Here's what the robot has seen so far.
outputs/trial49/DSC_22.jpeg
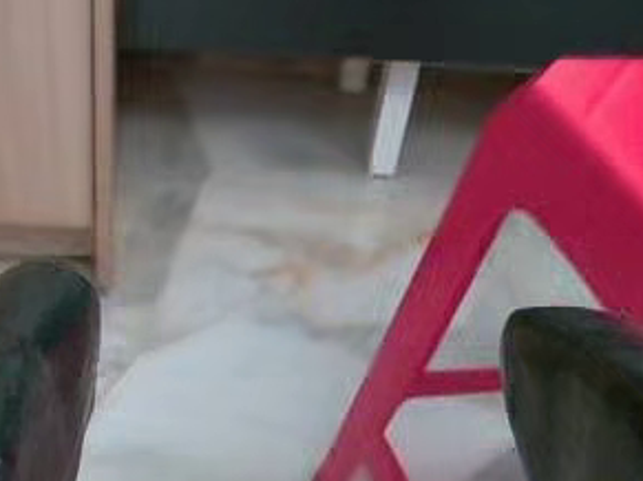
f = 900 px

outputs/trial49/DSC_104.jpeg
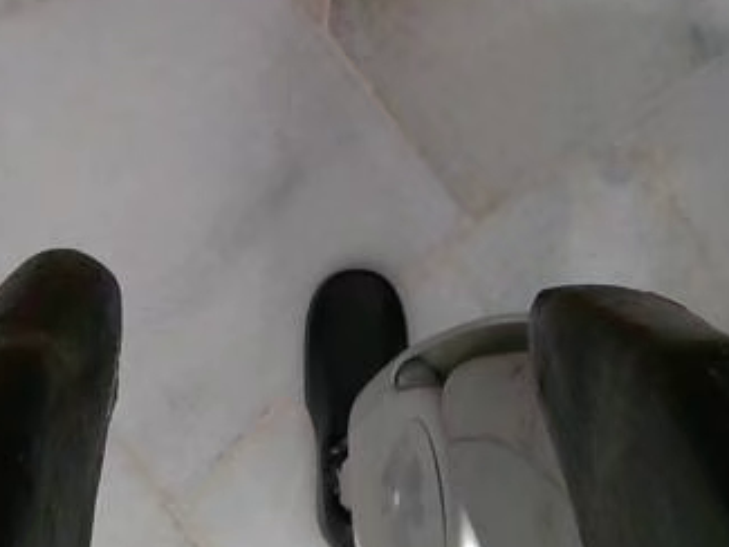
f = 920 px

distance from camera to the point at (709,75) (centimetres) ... 66.2
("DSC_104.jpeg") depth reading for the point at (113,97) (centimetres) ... 61.7
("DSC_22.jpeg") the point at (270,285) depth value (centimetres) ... 104.3
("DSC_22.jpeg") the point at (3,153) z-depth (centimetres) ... 86.0
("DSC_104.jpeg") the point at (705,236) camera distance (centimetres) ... 66.5
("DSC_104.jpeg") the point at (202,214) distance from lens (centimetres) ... 62.7
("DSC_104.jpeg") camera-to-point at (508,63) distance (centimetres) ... 64.6
